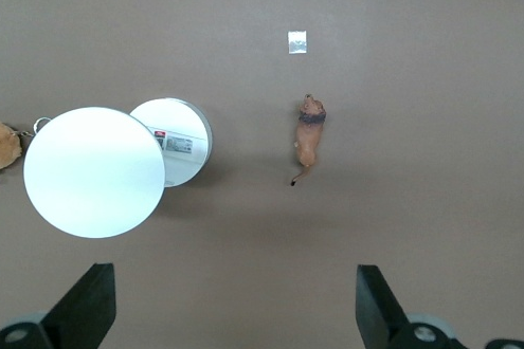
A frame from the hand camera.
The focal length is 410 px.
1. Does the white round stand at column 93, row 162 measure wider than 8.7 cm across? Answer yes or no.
Yes
